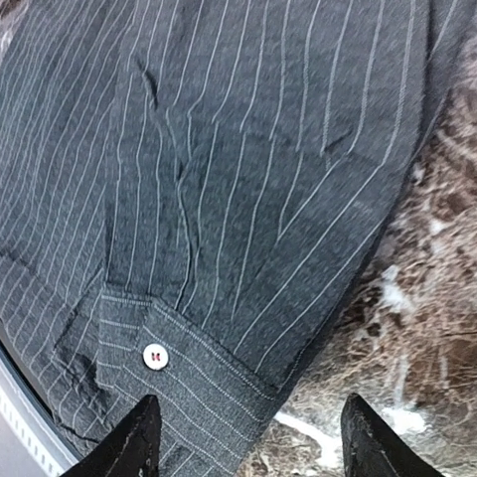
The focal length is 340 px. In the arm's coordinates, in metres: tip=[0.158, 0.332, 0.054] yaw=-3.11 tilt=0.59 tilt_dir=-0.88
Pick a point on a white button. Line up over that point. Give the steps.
White button: pixel (156, 357)
Going straight down, the gripper lands at: (289, 369)
Offset right in the image ~ -0.065 m
Offset up in the image ~ -0.003 m
Image right, in the arm's axes = (cos(yaw), sin(yaw)) = (cos(-3.11), sin(-3.11)) = (-1.000, -0.032)
Image up, in the arm's axes = (-sin(yaw), cos(yaw)) = (0.032, -1.000)
Move = offset right * image right + offset up * image up = -0.065 * (-1.000, -0.032) + (-0.003) * (0.032, -1.000) = (0.065, 0.005) m
Target = tip + move = (0.158, 0.332) + (0.065, 0.005) = (0.223, 0.337) m
Length of the move = sqrt(0.065**2 + 0.005**2) = 0.065 m
Already lined up (within 0.02 m)? 0.065 >= 0.02, so no
